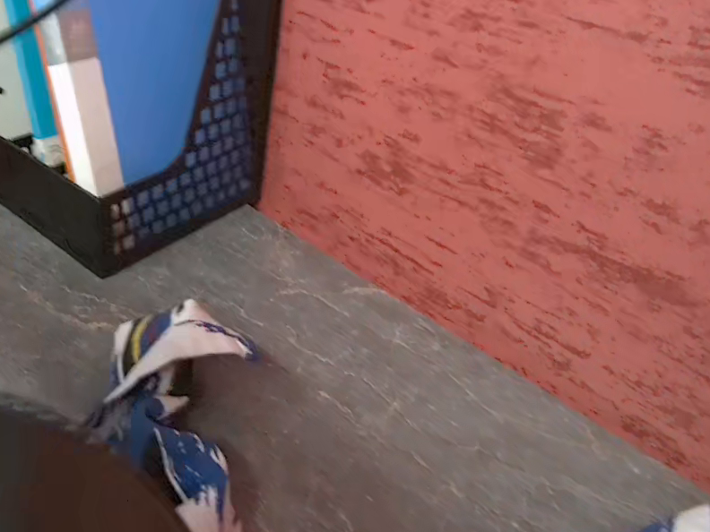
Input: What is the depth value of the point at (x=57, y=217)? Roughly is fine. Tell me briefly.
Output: Estimated at 0.59 metres.
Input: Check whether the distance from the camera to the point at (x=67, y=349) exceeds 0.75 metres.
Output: No.
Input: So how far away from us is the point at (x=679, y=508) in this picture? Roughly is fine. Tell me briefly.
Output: 0.52 metres, roughly.
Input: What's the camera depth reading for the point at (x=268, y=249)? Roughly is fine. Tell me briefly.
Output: That's 0.71 metres.
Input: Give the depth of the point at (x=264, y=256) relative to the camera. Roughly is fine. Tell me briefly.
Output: Looks like 0.69 metres.
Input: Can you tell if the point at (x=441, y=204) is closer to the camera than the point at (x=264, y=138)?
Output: Yes.
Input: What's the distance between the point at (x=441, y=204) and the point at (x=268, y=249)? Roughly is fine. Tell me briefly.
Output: My estimate is 0.20 metres.
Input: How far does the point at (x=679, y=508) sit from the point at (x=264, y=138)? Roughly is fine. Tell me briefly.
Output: About 0.52 metres apart.
